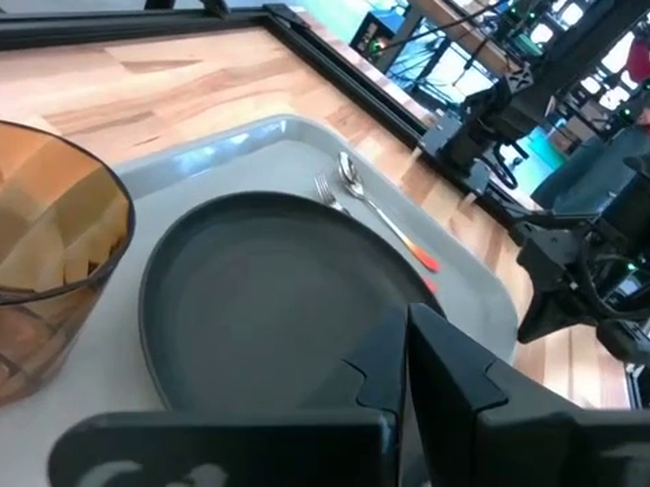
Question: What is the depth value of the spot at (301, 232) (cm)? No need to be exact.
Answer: 41

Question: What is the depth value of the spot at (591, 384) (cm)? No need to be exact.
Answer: 50

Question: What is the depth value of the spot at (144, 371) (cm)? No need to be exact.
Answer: 27

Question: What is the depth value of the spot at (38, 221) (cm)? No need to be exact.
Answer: 22

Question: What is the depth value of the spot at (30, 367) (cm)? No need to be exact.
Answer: 21

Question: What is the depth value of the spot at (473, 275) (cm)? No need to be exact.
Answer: 51

